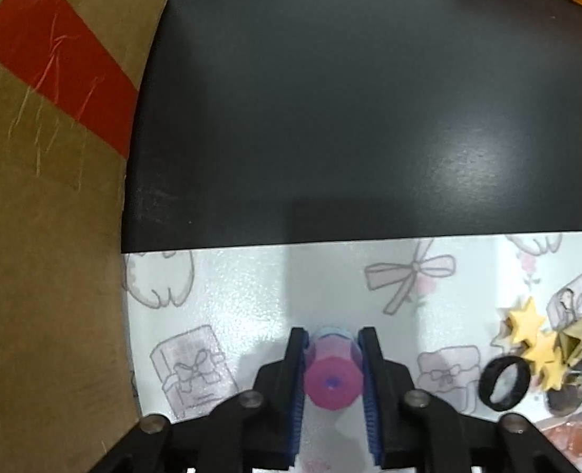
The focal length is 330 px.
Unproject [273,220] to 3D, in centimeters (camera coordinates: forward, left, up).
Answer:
(14.1, 0.7, 0.7)

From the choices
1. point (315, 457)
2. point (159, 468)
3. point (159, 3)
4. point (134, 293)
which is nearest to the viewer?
point (159, 468)

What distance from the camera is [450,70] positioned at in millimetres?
148

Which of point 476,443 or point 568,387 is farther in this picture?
point 568,387

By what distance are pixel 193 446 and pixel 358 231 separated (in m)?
0.10

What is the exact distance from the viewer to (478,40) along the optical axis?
151mm

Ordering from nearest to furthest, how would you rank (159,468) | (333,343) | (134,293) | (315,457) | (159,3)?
(159,468), (333,343), (315,457), (134,293), (159,3)

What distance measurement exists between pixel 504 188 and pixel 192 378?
0.17m

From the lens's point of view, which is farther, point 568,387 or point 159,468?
point 568,387

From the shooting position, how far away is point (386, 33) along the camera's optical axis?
156 mm

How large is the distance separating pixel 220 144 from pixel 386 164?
79 millimetres

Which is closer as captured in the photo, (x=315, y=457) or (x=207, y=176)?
(x=315, y=457)

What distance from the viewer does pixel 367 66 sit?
0.499 feet

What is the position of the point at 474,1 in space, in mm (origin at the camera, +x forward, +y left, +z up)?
(159, -123, 173)

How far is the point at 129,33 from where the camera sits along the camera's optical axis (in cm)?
13.7

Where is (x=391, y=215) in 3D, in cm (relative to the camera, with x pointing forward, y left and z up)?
(13.7, -4.4, 1.0)

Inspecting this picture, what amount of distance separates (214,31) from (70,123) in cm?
11.1

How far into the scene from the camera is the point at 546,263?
0.12m

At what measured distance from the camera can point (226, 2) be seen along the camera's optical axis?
0.566 feet

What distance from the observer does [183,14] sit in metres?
0.17

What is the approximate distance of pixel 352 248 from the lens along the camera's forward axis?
0.445ft

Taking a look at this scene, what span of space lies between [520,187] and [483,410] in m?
0.11

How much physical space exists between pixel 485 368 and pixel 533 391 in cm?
3.6
